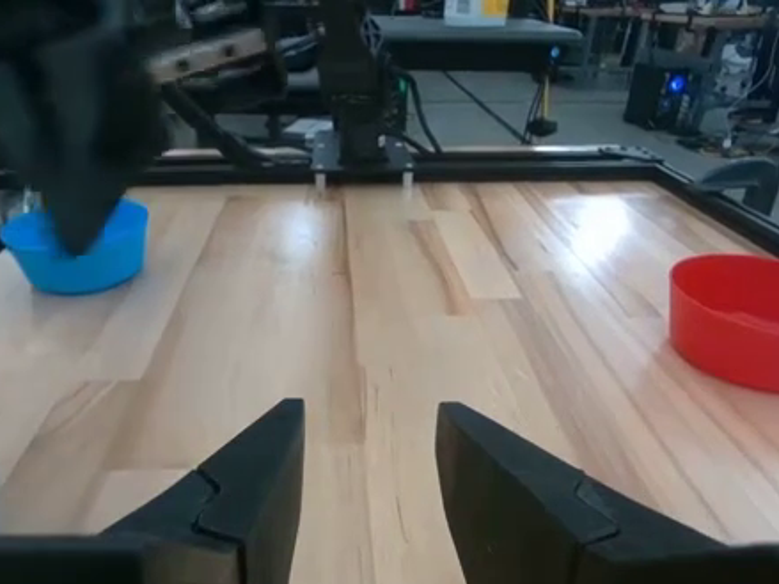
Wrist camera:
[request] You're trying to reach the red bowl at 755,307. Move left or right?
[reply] right
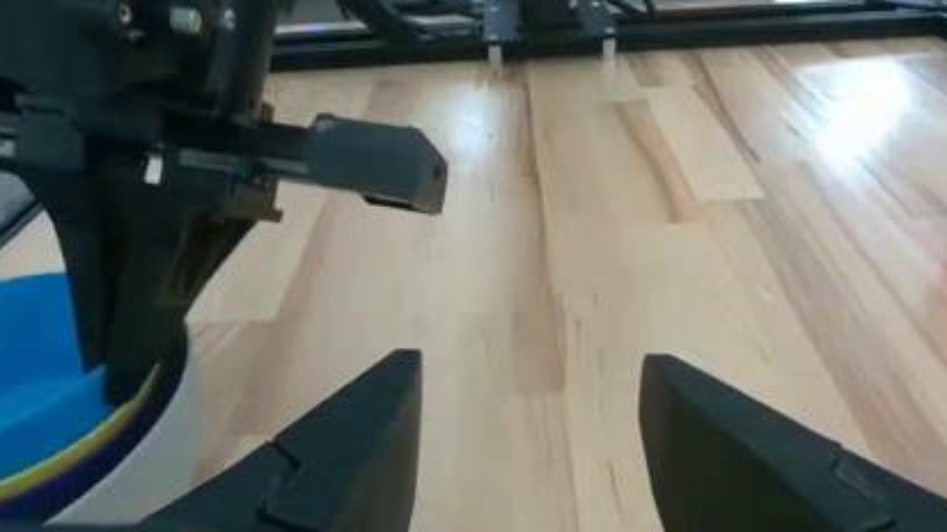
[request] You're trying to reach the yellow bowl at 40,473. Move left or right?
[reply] left
